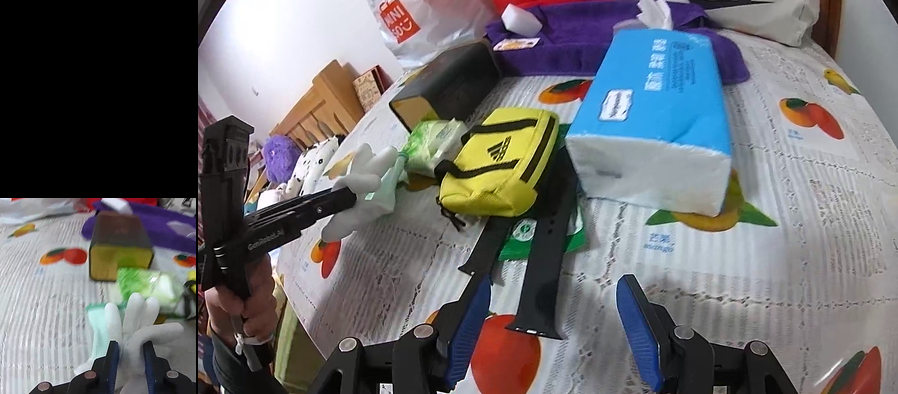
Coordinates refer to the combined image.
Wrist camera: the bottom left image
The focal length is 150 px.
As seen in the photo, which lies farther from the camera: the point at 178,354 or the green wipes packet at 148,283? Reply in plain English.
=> In terms of distance to the camera, between the point at 178,354 and the green wipes packet at 148,283 the larger belongs to the green wipes packet at 148,283.
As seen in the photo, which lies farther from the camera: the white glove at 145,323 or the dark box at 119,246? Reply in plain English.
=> In terms of distance to the camera, between the white glove at 145,323 and the dark box at 119,246 the larger belongs to the dark box.
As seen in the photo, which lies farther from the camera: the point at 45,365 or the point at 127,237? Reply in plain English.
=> In terms of distance to the camera, between the point at 45,365 and the point at 127,237 the larger belongs to the point at 127,237.
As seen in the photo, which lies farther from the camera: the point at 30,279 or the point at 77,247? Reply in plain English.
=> In terms of distance to the camera, between the point at 30,279 and the point at 77,247 the larger belongs to the point at 77,247.
